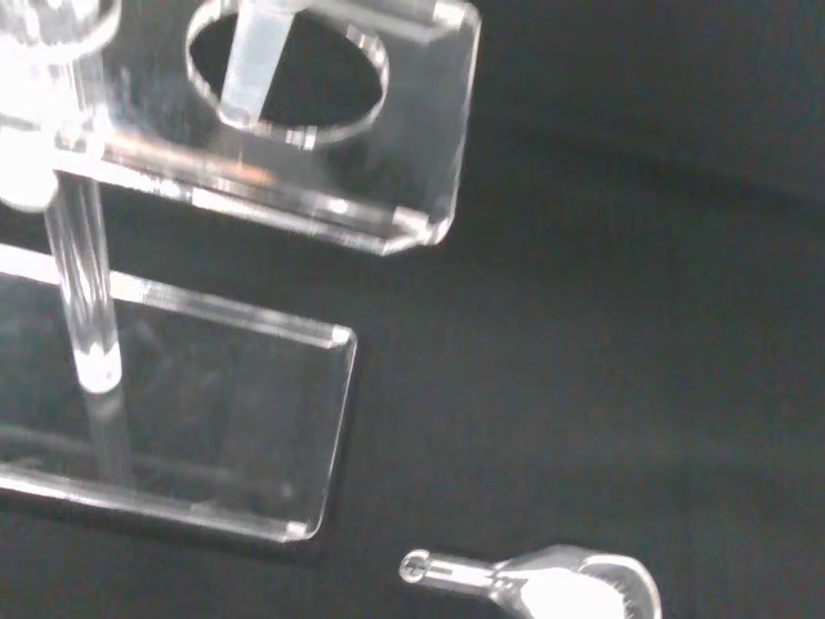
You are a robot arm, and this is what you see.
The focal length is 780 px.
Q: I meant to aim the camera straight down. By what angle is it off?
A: around 34°
